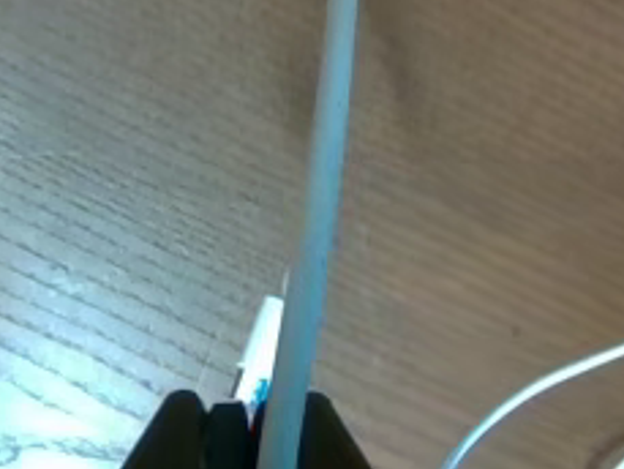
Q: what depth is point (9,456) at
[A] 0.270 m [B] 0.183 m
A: A
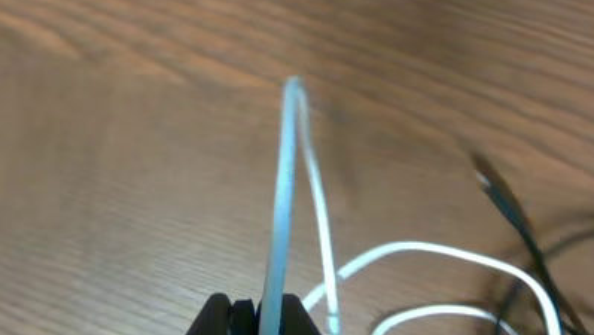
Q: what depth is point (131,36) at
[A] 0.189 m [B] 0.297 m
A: B
